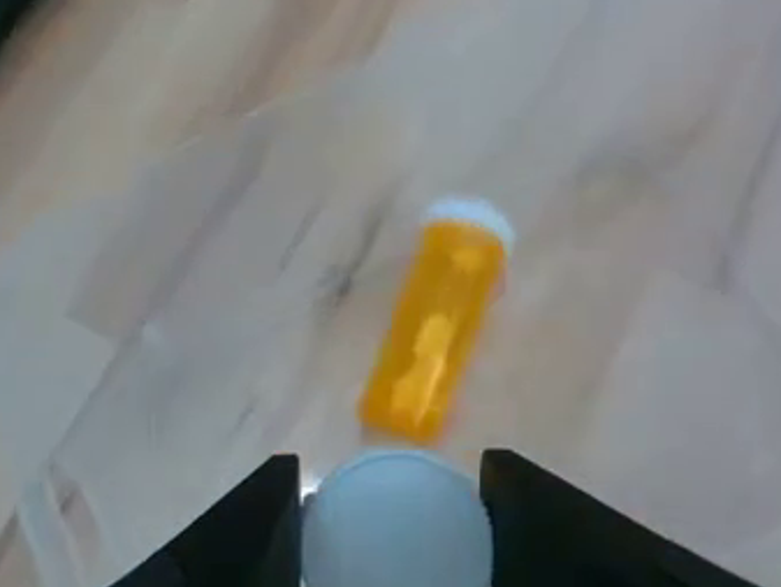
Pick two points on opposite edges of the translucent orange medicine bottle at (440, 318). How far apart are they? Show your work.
Physical span ~ 2.2 cm
Endpoints: (397, 304), (476, 331)
Span in pixels = sqrt((476 - 397)**2 + (331 - 304)**2) = 83 px
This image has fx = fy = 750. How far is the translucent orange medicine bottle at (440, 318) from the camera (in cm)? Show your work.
Distance = focal length * physical span / span in pixels = 750 * 2.2 / 83 = 19.9 cm
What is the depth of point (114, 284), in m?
0.23
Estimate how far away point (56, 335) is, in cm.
22.8
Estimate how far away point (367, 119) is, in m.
0.24
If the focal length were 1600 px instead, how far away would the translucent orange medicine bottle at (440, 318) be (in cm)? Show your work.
Distance = focal length * physical span / span in pixels = 1600 * 2.2 / 83 = 42.4 cm
